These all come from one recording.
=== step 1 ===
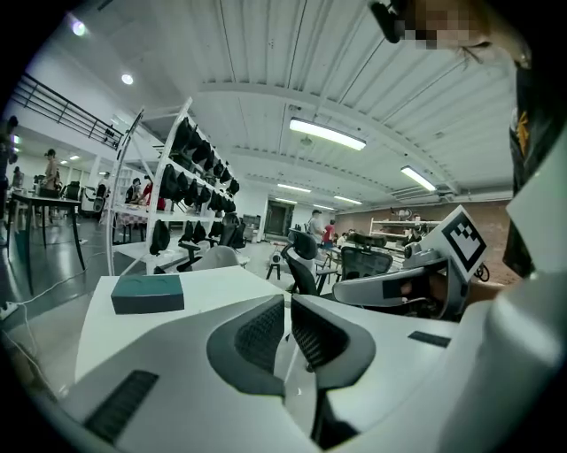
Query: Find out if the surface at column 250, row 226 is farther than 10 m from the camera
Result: no
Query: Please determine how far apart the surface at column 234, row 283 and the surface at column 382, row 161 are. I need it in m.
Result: 3.57
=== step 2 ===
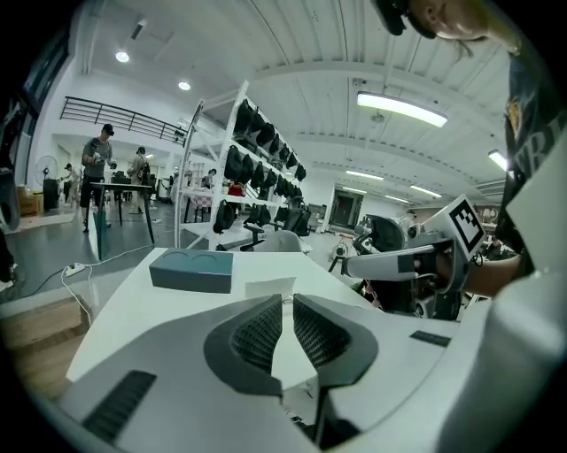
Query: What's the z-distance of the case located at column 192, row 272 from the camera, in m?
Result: 0.31
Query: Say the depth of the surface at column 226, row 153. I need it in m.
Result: 0.86
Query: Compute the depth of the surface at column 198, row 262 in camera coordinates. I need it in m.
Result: 0.36
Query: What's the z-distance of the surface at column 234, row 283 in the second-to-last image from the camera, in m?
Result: 0.65
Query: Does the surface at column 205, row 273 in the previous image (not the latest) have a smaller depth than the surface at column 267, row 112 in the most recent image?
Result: yes
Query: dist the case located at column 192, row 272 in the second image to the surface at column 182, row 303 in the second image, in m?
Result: 0.09
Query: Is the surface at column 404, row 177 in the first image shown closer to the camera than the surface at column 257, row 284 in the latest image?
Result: no
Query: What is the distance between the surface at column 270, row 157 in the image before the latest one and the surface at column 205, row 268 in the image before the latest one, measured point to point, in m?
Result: 3.12
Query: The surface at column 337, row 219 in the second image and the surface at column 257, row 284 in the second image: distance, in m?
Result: 4.72
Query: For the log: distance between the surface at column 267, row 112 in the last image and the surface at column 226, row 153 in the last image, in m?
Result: 2.40
